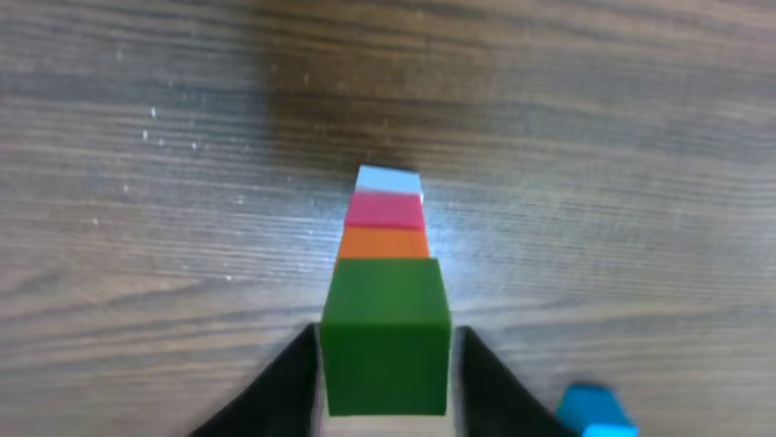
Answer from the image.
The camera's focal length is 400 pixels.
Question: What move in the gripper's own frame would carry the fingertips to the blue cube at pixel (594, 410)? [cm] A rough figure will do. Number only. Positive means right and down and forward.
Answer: [11, 11, 6]

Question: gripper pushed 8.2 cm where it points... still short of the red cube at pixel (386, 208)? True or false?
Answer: False.

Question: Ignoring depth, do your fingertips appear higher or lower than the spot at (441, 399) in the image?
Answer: Higher.

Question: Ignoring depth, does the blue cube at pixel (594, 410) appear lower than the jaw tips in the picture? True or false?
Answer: True.

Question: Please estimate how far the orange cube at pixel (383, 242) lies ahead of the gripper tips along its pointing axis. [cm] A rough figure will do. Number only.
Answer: 2

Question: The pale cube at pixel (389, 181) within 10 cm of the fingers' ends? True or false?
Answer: True.

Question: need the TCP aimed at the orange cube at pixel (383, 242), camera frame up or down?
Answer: up

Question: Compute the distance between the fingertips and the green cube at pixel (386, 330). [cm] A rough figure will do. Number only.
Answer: 2

